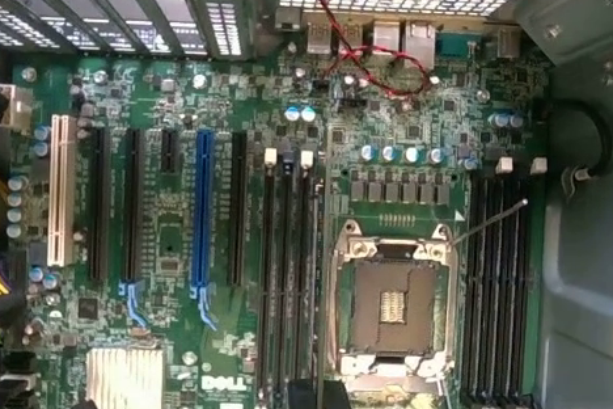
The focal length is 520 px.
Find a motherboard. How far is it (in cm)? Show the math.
Location: (233, 231)
Edges: (28, 280), (539, 251)
Size in pixels = √((539 − 28)² + (280 − 251)²) = 512 px
Real size ≈ 30.7 cm
Depth = focal length × real size ÷ size in pixels = 520 × 30.7 ÷ 512 = 31.2 cm
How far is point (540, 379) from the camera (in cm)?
31.0
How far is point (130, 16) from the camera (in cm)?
23.7
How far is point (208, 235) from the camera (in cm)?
30.5
